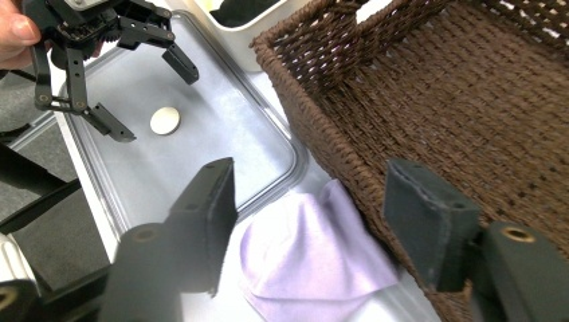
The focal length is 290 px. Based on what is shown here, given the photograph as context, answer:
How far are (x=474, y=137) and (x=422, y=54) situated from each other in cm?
10.3

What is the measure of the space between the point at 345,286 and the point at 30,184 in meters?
0.563

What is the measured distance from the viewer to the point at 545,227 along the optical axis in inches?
9.19

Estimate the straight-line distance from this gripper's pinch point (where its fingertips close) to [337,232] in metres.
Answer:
0.163

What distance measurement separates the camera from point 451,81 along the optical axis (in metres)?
0.291

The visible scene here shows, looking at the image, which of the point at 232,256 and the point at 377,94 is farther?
the point at 377,94

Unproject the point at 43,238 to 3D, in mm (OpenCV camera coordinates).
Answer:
(-351, 114, 423)

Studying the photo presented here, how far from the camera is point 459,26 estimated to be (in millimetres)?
311

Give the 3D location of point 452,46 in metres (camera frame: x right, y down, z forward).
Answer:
(0.178, -0.120, 0.305)

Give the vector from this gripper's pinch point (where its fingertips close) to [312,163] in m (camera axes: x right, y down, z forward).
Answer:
(0.019, -0.004, 0.176)

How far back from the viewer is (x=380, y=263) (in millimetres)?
246

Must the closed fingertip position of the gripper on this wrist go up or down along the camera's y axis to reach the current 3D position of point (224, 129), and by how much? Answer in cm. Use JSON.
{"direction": "up", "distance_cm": 4.0}

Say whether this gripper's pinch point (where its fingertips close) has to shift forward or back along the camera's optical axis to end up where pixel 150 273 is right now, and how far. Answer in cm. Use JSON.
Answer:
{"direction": "back", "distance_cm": 5.6}

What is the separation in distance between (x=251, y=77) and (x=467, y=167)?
239 mm

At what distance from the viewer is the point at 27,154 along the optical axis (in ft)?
3.917

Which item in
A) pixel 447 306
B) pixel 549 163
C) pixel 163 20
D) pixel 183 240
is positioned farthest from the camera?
pixel 163 20

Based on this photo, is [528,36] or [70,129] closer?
[528,36]

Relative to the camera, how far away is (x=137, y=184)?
0.313 metres

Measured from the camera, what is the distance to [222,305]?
255 mm

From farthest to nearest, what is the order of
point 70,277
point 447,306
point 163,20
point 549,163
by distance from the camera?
point 70,277 > point 163,20 > point 549,163 > point 447,306

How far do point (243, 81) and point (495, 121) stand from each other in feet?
0.850

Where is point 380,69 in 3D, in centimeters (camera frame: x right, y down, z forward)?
(10.3, -9.7, 30.8)

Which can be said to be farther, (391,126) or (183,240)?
(391,126)

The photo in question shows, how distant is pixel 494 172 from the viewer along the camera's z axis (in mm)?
254

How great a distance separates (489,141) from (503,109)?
0.123 feet

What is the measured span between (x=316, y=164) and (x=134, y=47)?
20.5 centimetres

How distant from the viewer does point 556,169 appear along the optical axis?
0.247 m
